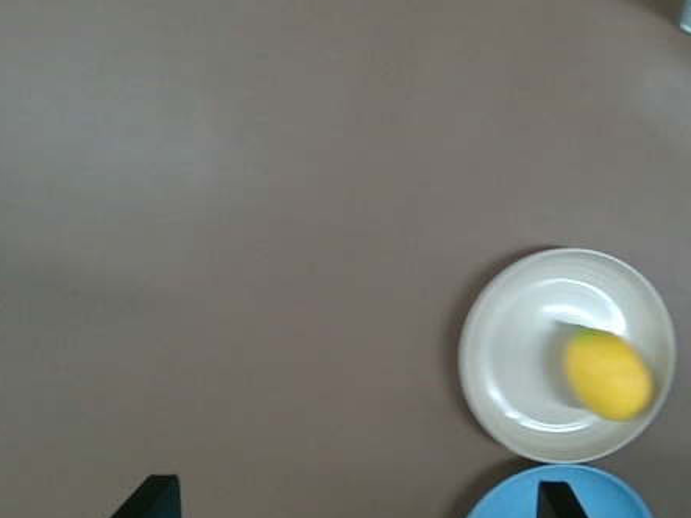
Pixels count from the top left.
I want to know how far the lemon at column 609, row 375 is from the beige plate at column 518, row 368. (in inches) 3.3 inches
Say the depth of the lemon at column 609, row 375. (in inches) 19.2 inches
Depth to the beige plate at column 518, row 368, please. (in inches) 21.4 inches
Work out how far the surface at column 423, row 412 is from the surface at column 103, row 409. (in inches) 11.4 inches
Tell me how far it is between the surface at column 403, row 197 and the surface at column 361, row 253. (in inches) 2.5 inches
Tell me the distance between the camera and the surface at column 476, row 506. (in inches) 21.0 inches
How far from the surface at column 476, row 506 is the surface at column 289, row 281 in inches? 10.4 inches
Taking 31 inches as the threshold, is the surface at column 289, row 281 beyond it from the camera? nope
